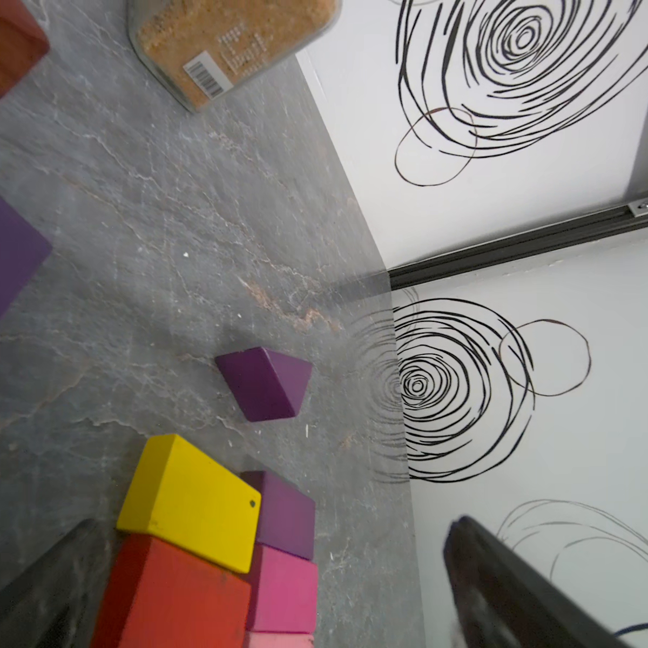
**Question:** Does the direction the gripper faces take it within 2 centimetres of the yellow brick? True or false?
**Answer:** false

**Question:** How far does the arm still need to advance before the fingertips are even with the yellow brick, in cm?
**Answer:** 2.6 centimetres

